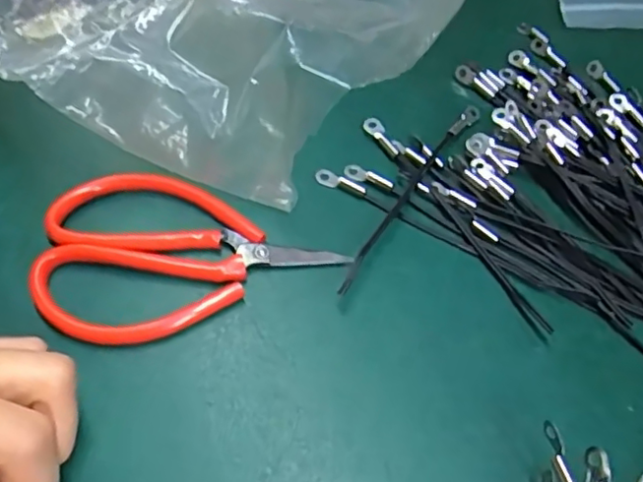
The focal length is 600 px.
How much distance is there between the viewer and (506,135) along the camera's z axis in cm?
27.6

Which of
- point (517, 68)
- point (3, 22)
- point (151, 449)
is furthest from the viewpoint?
point (517, 68)

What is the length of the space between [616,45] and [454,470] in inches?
10.29

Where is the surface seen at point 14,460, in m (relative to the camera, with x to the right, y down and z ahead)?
(-0.080, 0.058, 0.163)

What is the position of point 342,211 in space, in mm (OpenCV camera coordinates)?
(9, -12, 257)

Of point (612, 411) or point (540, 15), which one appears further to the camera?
point (540, 15)

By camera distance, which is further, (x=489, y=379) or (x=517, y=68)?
(x=517, y=68)

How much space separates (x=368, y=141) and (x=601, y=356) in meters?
0.14

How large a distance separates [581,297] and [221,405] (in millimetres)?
146

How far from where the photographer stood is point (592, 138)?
27.5 cm

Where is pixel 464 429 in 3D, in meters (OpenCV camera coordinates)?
(0.050, 0.066, 0.210)

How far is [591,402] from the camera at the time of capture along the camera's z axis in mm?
217

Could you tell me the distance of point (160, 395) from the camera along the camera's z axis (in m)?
0.21

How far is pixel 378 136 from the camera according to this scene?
27.9 centimetres

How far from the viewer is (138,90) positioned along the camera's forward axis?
0.24 m

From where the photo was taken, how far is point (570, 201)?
25.9cm

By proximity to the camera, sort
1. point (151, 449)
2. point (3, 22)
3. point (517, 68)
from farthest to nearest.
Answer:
point (517, 68), point (3, 22), point (151, 449)

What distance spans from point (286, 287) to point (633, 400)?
137mm

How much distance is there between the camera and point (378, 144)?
279mm

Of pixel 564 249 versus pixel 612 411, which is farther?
pixel 564 249

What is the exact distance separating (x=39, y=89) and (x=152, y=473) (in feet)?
0.45

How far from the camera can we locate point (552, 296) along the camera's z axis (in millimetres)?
239
